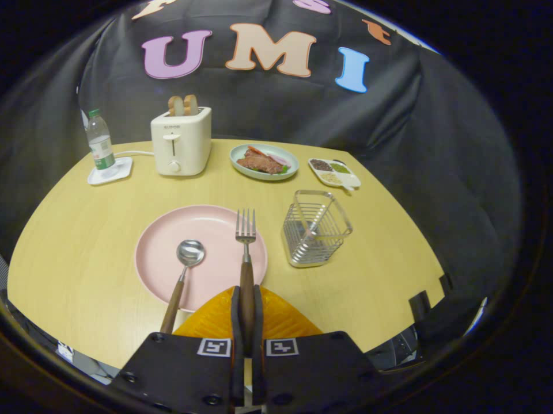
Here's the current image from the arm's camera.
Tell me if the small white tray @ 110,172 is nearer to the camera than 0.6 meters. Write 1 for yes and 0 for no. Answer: 1
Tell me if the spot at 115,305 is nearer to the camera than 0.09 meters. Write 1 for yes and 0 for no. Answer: 0
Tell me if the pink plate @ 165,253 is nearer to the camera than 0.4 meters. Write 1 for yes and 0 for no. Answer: 1
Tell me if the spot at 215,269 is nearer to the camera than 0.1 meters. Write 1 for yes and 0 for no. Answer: 0
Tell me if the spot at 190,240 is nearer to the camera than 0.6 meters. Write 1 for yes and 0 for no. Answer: 1
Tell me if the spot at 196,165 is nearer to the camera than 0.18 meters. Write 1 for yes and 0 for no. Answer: 0
